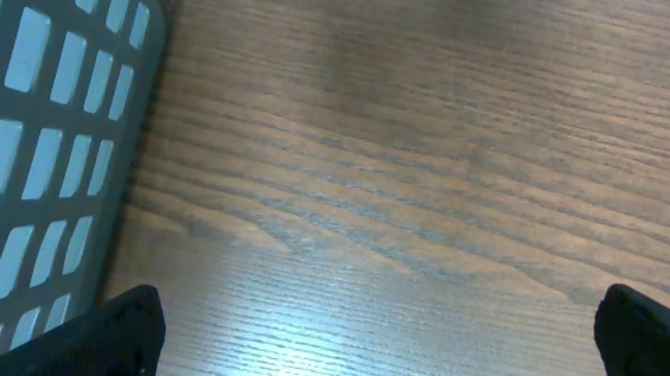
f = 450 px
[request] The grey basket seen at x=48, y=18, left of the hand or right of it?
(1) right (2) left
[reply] 2
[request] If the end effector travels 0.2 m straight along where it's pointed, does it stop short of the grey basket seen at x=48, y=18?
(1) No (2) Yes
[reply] 1
